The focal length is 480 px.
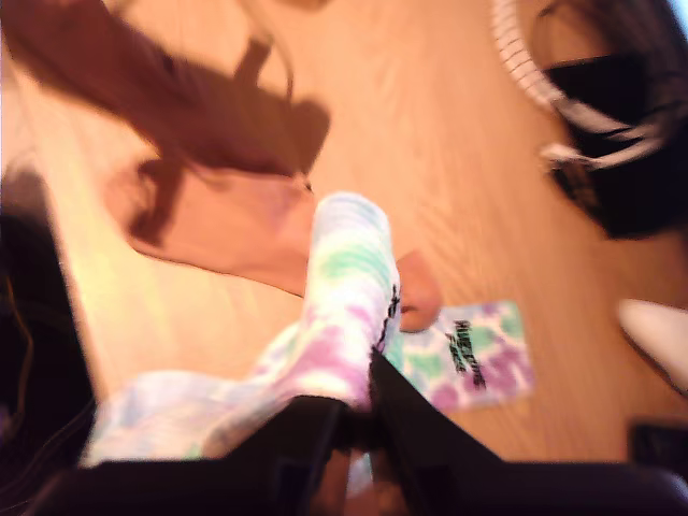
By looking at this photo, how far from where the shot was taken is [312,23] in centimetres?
42.7

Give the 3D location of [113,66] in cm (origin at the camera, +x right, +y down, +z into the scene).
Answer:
(-17.4, -14.2, 35.7)

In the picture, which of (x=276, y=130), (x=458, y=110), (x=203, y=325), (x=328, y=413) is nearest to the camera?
(x=328, y=413)

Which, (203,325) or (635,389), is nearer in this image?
(203,325)

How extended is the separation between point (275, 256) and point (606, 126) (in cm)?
33.9

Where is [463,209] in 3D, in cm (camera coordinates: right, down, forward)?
(9.8, -4.5, 42.4)

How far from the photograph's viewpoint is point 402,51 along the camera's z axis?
44.6cm

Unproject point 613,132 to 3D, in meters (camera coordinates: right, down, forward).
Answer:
(0.251, -0.122, 0.468)

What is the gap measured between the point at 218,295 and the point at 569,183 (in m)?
0.332

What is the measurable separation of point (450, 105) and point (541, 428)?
0.289 m

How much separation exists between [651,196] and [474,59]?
217 millimetres

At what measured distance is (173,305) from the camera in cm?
34.0

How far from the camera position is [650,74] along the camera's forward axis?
0.510 m

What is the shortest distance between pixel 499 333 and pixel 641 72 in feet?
1.106

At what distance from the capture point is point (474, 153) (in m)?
0.441

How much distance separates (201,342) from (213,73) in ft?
0.696

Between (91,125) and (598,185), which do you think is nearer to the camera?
(91,125)

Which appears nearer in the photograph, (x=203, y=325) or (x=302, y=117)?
(x=203, y=325)

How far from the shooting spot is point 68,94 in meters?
0.353

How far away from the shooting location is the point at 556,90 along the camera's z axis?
471 mm

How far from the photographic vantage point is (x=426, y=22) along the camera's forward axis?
0.462 m

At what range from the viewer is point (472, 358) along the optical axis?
1.243 feet

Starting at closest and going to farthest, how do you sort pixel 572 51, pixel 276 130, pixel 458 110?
pixel 276 130 → pixel 458 110 → pixel 572 51
